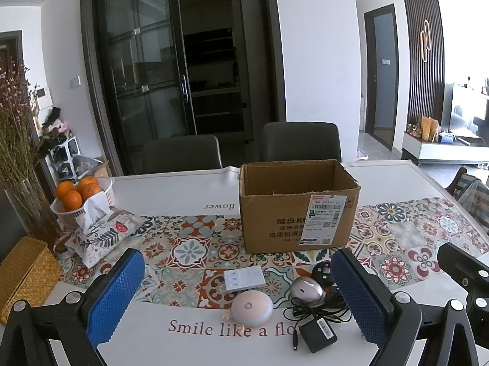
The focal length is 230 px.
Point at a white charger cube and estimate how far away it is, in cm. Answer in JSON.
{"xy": [241, 279], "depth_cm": 40.9}
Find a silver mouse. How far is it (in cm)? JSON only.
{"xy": [304, 289], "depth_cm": 35.7}
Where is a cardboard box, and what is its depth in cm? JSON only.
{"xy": [294, 204], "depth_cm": 40.6}
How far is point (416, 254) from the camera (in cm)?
39.2
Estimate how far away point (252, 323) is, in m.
0.32
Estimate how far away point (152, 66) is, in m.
1.53
